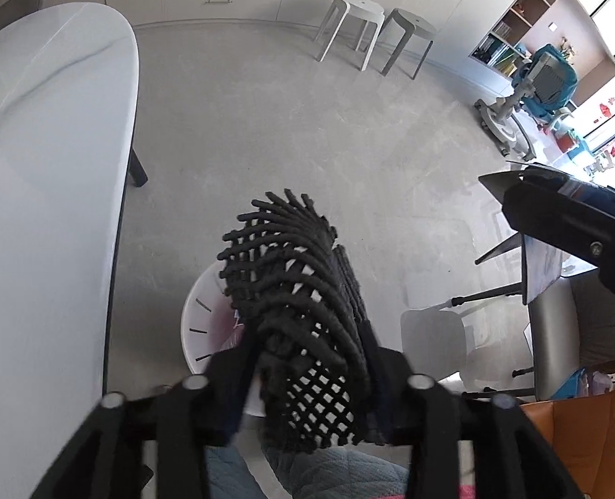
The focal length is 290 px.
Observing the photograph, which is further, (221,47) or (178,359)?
(221,47)

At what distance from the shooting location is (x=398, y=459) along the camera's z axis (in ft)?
2.747

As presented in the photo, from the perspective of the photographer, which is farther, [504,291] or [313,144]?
[313,144]

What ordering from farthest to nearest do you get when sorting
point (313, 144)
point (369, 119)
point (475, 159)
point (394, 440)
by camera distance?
point (475, 159) > point (369, 119) > point (313, 144) > point (394, 440)

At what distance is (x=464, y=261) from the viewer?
121.6 centimetres

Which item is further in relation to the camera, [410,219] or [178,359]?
[410,219]

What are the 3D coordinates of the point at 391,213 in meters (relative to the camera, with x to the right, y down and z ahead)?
(0.359, -0.158, 1.180)

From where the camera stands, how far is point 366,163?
4.063 ft

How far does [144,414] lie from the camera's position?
0.220ft

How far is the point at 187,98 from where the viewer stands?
1.126 metres

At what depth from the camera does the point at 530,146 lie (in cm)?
176.6

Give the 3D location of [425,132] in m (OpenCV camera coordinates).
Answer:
(0.688, -0.692, 1.468)

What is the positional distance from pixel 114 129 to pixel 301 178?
95.6 cm

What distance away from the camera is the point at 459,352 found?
105.8cm

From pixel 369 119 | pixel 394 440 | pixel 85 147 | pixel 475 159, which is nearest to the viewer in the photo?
pixel 394 440

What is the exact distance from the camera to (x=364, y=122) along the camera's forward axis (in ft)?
4.401

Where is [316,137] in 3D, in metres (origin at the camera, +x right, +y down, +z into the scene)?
(0.041, -0.506, 1.216)

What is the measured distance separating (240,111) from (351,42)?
1171mm

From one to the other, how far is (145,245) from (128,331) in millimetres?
300

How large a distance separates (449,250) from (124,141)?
131.0 cm

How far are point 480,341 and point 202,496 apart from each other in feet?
4.601

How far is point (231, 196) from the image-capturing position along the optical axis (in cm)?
101.3

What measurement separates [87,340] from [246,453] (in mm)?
835
